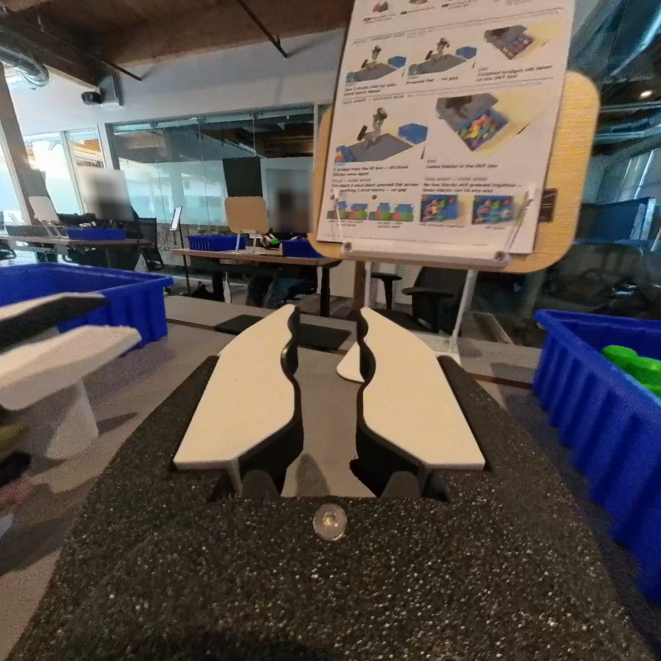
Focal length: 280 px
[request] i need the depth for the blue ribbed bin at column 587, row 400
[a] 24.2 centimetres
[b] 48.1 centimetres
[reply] a
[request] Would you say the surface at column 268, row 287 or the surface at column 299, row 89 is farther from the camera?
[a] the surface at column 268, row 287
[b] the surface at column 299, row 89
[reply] b
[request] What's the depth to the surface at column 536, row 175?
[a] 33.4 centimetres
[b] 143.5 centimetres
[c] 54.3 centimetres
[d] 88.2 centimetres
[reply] a
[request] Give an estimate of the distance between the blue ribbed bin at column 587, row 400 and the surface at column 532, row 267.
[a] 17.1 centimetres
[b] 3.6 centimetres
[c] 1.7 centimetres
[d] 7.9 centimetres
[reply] a
